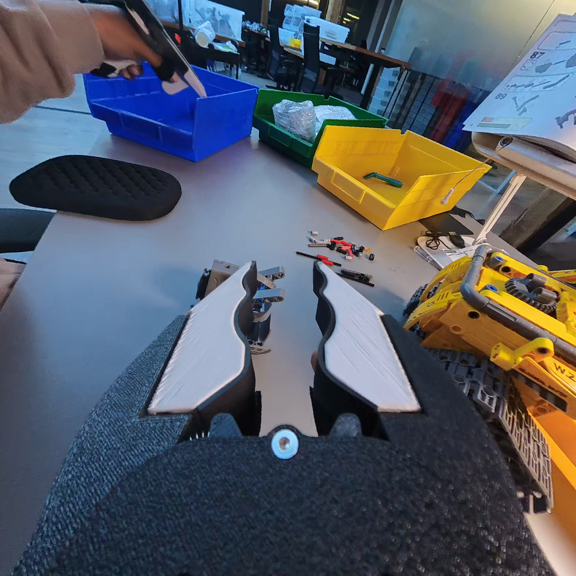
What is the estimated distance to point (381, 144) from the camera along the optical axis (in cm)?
55.5

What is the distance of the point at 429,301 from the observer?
0.602 feet

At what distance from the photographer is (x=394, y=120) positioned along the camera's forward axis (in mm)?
4970

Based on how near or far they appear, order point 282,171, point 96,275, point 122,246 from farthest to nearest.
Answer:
point 282,171 > point 122,246 > point 96,275

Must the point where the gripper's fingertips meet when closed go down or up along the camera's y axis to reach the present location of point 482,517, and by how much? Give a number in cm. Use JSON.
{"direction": "down", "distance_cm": 5.5}

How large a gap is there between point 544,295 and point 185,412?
20.9cm

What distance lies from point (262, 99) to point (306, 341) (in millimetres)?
617

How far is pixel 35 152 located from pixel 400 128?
18.459 ft

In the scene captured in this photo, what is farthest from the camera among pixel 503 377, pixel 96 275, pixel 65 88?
pixel 65 88

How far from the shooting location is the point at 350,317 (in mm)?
92

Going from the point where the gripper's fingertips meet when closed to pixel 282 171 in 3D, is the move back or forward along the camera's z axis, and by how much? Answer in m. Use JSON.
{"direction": "forward", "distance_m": 0.368}

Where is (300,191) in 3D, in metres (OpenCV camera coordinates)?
(0.025, -0.187, 0.469)

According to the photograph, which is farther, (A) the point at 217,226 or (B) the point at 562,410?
(A) the point at 217,226

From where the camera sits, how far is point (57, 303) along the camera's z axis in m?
0.212

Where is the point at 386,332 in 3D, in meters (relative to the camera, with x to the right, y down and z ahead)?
(0.035, 0.016, 0.085)

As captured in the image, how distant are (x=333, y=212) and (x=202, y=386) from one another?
0.418 m

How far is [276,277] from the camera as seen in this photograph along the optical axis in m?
0.207

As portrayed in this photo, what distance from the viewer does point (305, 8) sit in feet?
12.955

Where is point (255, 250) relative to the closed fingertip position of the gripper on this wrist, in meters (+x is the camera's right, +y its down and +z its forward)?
(-0.042, -0.035, 0.165)

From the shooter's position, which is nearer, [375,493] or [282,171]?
[375,493]

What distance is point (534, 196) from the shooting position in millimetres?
3576

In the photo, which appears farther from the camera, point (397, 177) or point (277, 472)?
point (397, 177)

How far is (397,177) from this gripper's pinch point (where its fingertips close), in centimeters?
61.7

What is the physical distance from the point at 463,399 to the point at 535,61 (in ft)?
1.545

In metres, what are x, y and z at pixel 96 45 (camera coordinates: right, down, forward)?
(-0.266, -0.337, 0.335)

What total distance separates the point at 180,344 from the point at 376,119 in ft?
2.390

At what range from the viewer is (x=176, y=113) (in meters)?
0.612
